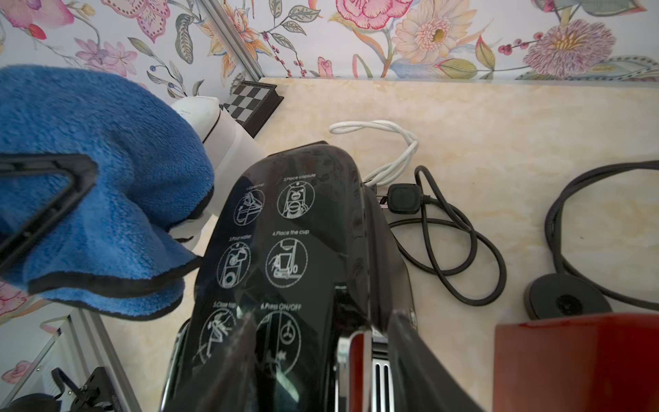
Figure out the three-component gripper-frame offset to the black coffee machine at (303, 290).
0.8 cm to the left; 1.4 cm up; 0.6 cm forward
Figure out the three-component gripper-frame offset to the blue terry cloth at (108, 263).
11.9 cm to the left; 0.0 cm up; 3.5 cm forward
